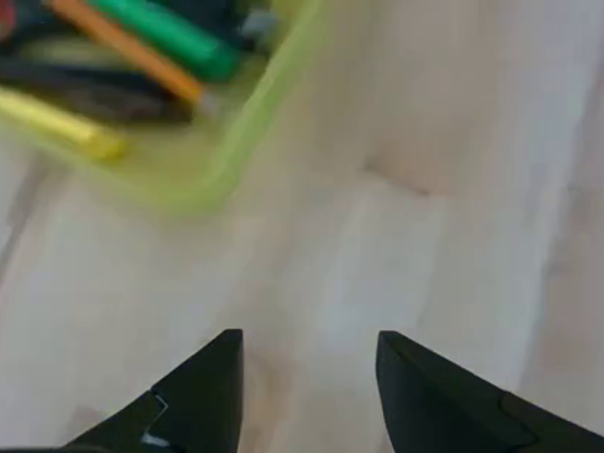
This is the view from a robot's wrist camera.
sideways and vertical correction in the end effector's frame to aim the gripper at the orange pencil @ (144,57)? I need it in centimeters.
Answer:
In the end effector's frame, pointing the fingers straight at the orange pencil @ (144,57) calls for a shift of 6.8 centimeters left and 7.3 centimeters up.
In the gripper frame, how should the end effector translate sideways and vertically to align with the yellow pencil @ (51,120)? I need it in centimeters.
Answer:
The gripper should go 11.3 centimeters left and 4.5 centimeters up.
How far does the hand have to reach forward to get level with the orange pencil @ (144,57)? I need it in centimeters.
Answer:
14.5 centimeters in the pointing direction.
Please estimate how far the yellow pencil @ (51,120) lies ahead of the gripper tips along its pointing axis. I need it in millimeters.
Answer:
About 138 millimeters, forward only.
